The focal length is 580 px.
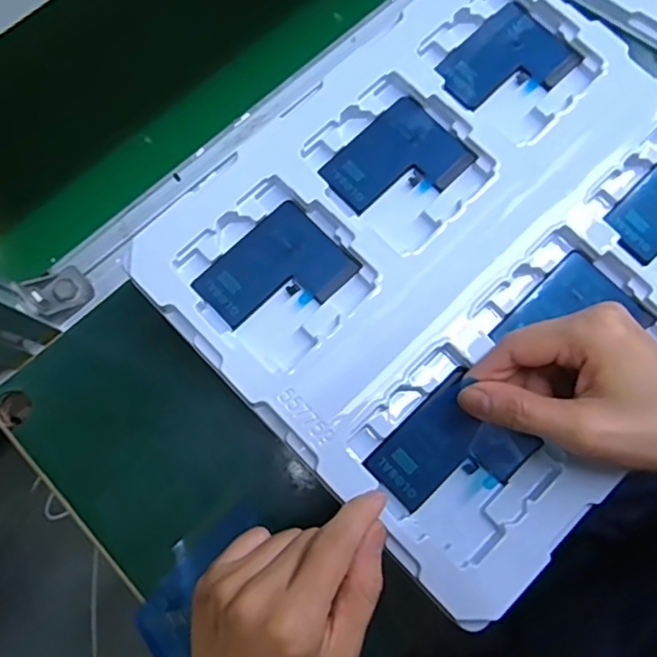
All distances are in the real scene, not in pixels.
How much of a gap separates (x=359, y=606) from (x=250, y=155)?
0.250 m

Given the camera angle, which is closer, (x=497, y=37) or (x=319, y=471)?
(x=319, y=471)

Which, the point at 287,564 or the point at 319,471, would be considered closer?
the point at 287,564

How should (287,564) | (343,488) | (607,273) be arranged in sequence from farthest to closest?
(607,273)
(343,488)
(287,564)

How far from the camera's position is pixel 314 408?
313 millimetres

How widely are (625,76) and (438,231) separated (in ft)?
0.516

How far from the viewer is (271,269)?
33.6 cm

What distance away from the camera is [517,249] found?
1.084 ft

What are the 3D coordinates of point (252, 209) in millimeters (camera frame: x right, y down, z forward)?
(-45, -70, 340)

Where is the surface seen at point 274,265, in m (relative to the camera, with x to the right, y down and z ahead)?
(-0.032, -0.037, 0.336)

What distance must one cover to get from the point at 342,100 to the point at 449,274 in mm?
127

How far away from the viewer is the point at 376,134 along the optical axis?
1.162 feet

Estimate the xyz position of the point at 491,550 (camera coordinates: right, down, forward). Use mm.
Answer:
(84, 114, 298)

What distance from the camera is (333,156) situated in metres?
0.349

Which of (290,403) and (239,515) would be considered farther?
(239,515)

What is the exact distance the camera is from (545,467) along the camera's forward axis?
0.312m

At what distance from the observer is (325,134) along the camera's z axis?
349 millimetres

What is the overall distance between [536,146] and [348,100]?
4.59 inches

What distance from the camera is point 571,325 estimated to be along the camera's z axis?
0.882ft

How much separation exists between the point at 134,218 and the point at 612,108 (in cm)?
32.2

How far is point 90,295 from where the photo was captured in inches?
15.67

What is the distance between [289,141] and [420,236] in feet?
0.318

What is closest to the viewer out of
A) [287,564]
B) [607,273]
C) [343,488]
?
[287,564]
